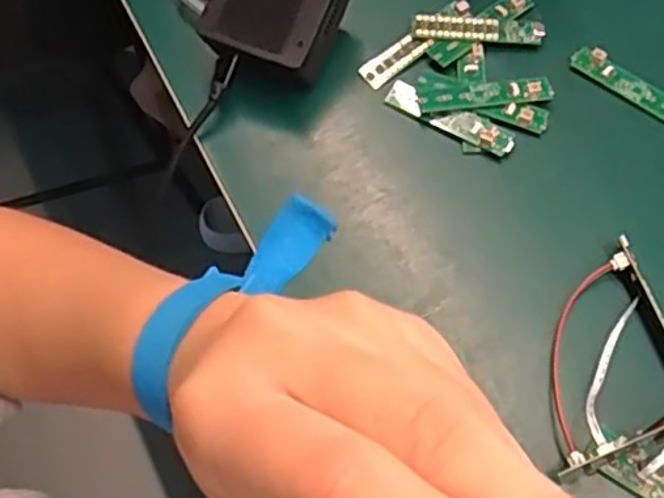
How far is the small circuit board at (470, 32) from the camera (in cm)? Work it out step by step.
Opposite edges: (411, 25), (545, 34)
Physical size ≈ 8.7 cm
Size in the image = √((545 - 411)² + (34 - 25)²) = 134 px
Focal length ≈ 730 px
Distance = focal length × physical size / size in the image = 730 × 8.7 / 134 = 47.4 cm
